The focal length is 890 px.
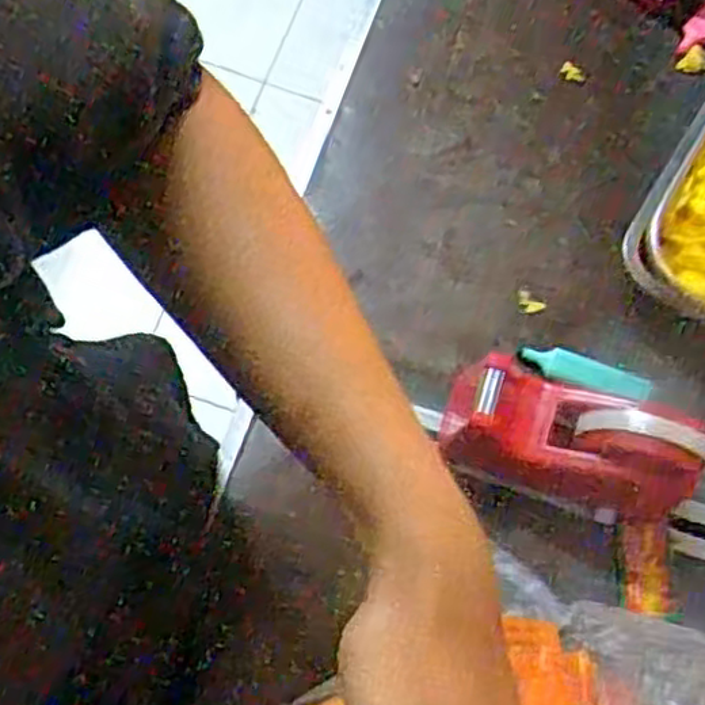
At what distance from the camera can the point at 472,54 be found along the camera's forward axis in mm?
754

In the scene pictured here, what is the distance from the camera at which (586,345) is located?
66.5 cm

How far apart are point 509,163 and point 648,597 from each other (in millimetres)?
351

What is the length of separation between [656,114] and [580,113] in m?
0.063

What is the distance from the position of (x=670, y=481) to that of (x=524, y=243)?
0.221 m

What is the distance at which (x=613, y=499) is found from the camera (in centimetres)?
59.0

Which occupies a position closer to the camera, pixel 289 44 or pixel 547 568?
pixel 547 568

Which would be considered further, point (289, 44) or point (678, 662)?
point (289, 44)

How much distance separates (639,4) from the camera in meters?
0.766

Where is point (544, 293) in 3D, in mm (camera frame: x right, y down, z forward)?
(146, -45, 677)

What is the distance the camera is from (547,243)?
0.687 metres

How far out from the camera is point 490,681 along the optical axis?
0.912ft

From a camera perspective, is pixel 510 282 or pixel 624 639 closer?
pixel 624 639

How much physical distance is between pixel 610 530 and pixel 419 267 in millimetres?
236

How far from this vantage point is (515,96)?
2.440ft

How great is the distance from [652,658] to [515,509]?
0.130 m

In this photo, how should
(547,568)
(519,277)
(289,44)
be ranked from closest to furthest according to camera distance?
(547,568), (519,277), (289,44)

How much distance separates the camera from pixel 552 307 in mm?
674

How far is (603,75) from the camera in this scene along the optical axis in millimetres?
759

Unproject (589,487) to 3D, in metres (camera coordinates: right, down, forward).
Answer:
(0.157, 0.089, 0.586)

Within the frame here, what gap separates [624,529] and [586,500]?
0.037 meters

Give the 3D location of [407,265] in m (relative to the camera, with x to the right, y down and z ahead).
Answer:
(0.042, -0.067, 0.677)

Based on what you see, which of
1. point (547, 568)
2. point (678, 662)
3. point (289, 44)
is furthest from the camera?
point (289, 44)
